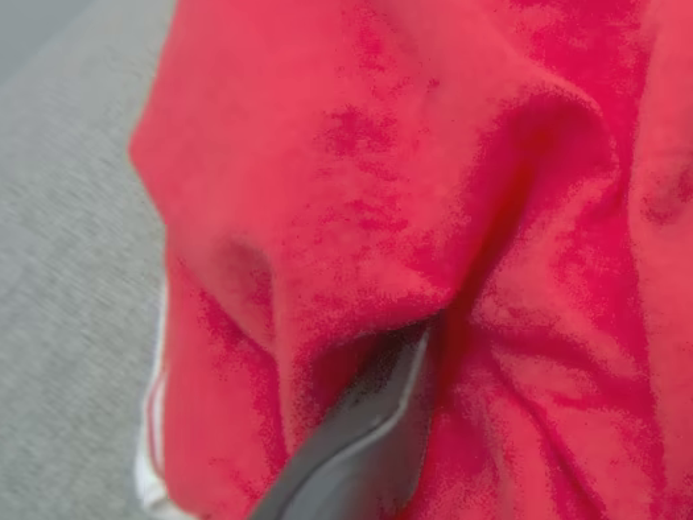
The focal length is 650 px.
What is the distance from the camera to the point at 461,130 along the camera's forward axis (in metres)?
0.090

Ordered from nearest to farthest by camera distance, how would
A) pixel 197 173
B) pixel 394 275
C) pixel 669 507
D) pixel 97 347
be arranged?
pixel 669 507
pixel 394 275
pixel 197 173
pixel 97 347

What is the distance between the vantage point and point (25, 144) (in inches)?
9.39

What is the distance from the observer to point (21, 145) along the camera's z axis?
240mm

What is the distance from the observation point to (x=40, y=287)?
0.651 ft

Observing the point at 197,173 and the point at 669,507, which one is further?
the point at 197,173

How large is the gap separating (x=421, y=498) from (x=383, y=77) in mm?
62

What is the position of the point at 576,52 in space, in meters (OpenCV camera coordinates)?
(0.033, -0.031, 0.090)

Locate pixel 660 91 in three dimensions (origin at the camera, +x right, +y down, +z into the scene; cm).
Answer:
(4.0, -2.2, 7.7)

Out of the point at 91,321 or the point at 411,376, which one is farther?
the point at 91,321

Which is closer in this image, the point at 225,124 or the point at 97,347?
the point at 225,124

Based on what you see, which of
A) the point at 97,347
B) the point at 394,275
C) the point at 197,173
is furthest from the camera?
the point at 97,347

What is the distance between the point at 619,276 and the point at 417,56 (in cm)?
4.4

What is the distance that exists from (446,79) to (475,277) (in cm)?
2.9

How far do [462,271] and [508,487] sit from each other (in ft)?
0.100

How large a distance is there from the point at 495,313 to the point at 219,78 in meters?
0.058

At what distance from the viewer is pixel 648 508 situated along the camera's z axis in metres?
0.072

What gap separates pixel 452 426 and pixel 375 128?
0.149ft

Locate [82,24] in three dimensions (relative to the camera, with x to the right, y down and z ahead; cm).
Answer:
(-9.3, -8.6, 27.3)

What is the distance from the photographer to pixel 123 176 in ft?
0.692

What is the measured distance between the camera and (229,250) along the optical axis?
10.0 centimetres

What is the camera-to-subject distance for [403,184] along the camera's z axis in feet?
0.307

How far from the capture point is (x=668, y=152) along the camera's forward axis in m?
0.074
